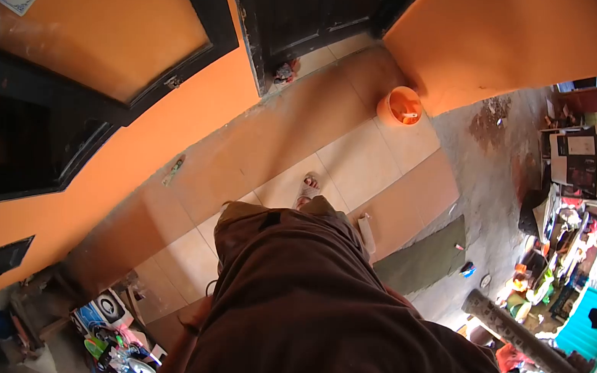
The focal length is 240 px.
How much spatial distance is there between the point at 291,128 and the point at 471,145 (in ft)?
4.273

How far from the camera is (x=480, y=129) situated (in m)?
1.343

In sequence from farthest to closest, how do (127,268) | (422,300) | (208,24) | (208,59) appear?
(422,300) → (127,268) → (208,59) → (208,24)

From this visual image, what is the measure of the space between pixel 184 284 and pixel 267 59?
1.348 m

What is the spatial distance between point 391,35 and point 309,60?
54.0cm

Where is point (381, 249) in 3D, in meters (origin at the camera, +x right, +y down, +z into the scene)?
(0.518, 0.400, 1.382)

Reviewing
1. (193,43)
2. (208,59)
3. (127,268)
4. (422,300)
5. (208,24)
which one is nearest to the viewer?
(208,24)

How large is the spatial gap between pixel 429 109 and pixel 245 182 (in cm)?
125.7

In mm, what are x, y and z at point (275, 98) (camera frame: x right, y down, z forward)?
(-130, -485, 1234)

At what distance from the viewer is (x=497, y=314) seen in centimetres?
126.1

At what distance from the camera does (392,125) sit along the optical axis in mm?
1226

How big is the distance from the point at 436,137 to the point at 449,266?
100.3 cm

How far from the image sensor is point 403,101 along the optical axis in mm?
1190

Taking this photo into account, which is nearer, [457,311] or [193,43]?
[193,43]

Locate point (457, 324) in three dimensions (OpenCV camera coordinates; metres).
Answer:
(1.546, 1.366, 1.612)

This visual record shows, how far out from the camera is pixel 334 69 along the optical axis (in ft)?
4.002

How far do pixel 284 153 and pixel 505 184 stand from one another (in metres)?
1.903

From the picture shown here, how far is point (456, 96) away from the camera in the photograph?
102.0 cm

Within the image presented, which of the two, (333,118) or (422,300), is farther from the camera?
(422,300)

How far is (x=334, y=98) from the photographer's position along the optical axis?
1256 millimetres

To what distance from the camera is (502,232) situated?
4.983 feet

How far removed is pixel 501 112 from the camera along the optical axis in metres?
1.388

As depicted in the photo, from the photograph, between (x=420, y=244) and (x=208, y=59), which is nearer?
(x=208, y=59)
